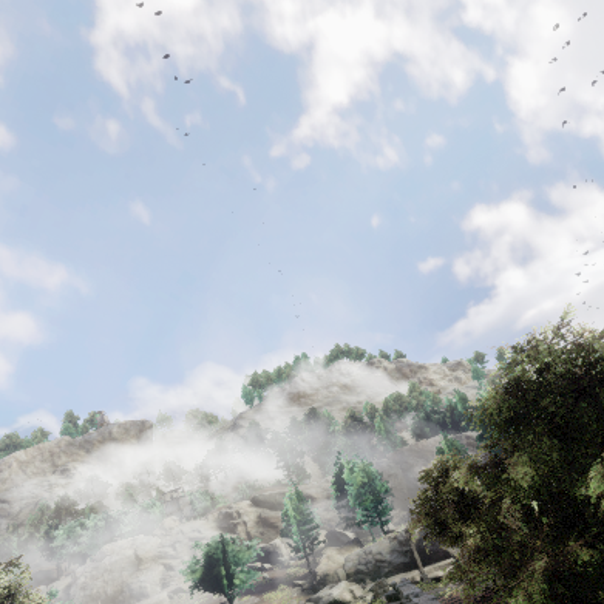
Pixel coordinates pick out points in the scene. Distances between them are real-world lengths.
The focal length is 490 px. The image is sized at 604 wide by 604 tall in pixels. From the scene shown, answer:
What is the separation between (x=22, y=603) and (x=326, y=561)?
3304 centimetres

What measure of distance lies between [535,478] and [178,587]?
78.0 meters

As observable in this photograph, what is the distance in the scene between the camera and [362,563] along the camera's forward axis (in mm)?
45073

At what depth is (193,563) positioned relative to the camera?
45.0 m

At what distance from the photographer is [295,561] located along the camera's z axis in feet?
226

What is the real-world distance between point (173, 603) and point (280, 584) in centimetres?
2284

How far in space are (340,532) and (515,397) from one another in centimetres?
7215

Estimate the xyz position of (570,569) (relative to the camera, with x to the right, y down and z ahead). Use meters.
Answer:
(4.19, 4.23, 6.68)

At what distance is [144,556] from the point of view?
76554 millimetres

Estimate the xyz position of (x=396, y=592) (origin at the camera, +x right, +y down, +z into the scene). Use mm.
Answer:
(4861, 15255, 22922)

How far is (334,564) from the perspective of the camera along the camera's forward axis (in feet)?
160

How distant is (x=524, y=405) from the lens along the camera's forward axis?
940 cm

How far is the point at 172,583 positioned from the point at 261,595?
93.0ft

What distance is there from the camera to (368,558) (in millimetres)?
44822

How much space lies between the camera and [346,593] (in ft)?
131

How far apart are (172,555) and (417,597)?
68.7m

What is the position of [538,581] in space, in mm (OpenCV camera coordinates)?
(3486, 4192, 6352)

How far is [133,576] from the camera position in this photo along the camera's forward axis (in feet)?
247
